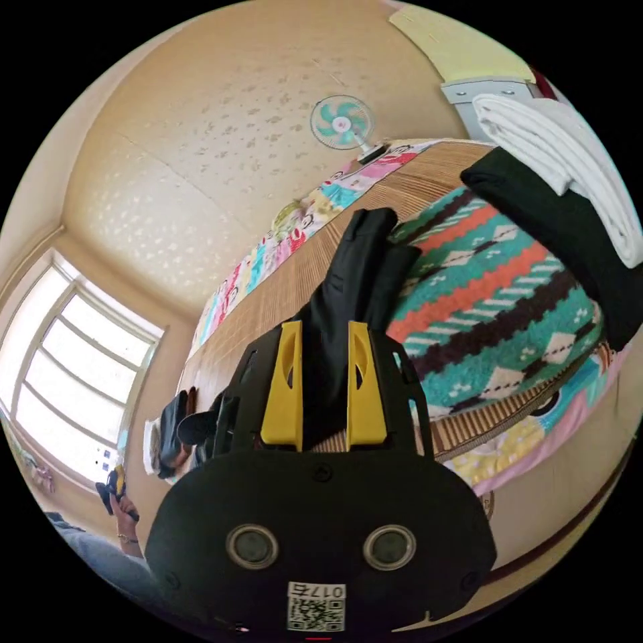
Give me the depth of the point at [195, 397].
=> approx. 822 millimetres
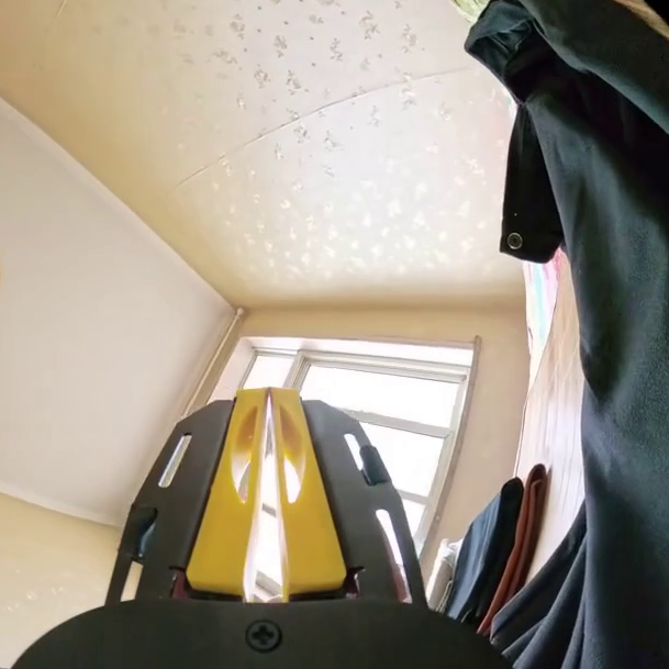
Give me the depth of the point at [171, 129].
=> approx. 1432 millimetres
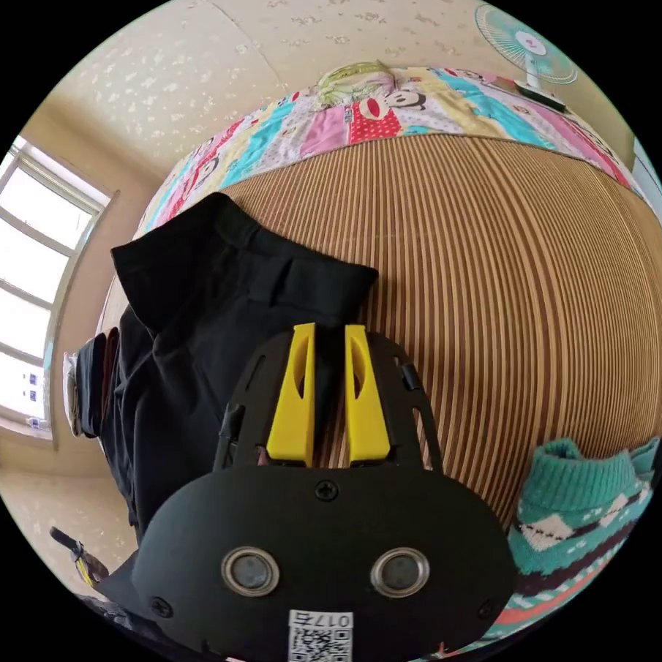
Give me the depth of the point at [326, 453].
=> approx. 168 millimetres
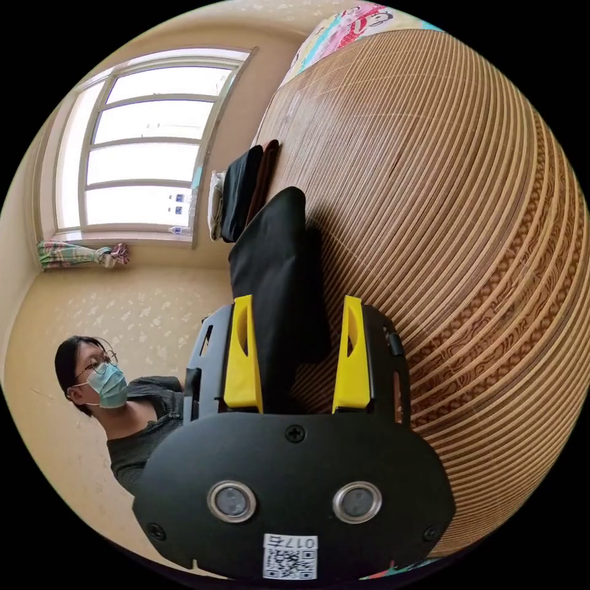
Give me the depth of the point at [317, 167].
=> approx. 240 millimetres
